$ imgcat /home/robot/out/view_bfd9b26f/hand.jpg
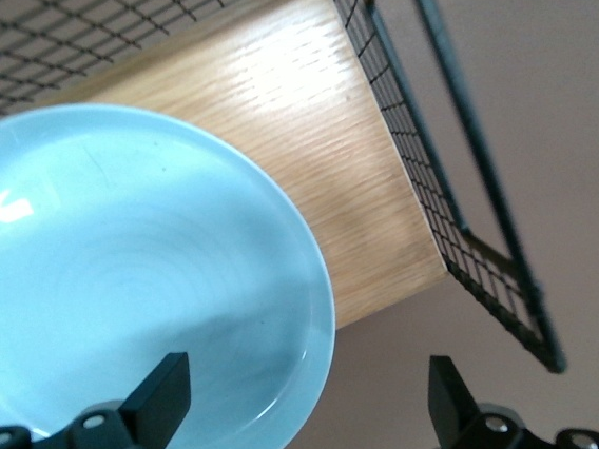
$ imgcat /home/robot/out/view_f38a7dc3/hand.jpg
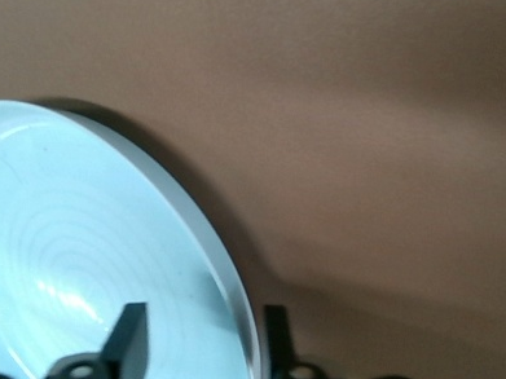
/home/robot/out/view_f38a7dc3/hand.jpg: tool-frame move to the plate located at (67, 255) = 6.2 centimetres left; 1.0 centimetres up; 5.2 centimetres forward
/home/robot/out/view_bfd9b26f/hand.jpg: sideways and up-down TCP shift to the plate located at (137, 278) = 8.4 centimetres left; 2.8 centimetres up
